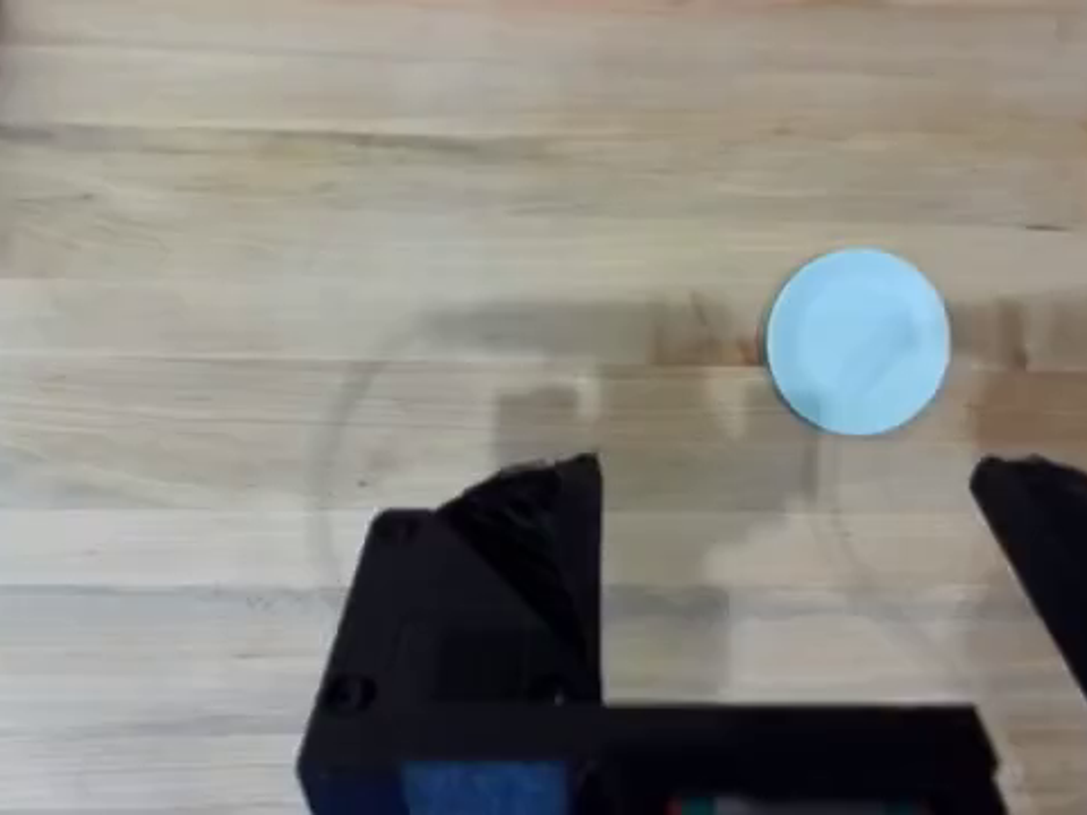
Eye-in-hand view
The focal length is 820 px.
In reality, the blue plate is 0.11 m wide.
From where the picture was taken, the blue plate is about 0.51 m away.
